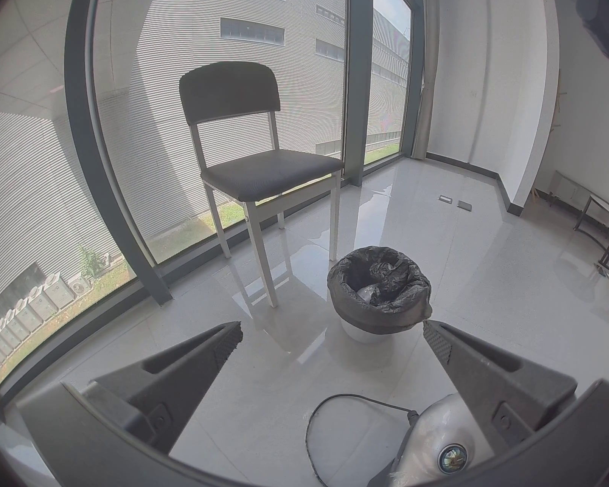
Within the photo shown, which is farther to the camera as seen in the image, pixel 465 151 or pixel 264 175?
pixel 465 151

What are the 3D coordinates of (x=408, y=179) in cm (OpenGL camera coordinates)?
(100.4, 62.3, -167.7)

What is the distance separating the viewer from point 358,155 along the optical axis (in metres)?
1.361

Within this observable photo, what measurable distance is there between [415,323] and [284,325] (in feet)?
1.340

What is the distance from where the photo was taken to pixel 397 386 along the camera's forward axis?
1.471 ft

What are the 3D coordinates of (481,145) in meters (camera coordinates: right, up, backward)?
(2.334, 1.280, -1.771)

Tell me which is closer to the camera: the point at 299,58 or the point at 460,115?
the point at 299,58

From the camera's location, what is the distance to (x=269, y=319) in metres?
0.661

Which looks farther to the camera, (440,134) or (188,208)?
(440,134)

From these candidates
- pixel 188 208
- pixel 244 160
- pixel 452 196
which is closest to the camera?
pixel 244 160

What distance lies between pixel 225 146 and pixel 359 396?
101.2 cm

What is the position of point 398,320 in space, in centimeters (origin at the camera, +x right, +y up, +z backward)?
(21.2, -18.0, -40.2)

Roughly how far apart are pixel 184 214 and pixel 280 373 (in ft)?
2.411

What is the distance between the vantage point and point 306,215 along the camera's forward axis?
1.178m

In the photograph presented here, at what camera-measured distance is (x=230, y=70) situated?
1.693 feet

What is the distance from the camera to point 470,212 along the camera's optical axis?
116.1cm

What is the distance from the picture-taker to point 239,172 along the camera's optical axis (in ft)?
1.718

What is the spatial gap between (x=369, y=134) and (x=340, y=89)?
2.020ft

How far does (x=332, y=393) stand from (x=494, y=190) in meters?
2.490

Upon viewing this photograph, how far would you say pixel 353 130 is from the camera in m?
1.272

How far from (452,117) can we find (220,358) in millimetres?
3164

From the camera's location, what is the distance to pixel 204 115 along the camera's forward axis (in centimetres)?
54.3

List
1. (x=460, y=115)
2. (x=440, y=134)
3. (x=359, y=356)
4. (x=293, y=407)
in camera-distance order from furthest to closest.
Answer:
(x=440, y=134) → (x=460, y=115) → (x=359, y=356) → (x=293, y=407)
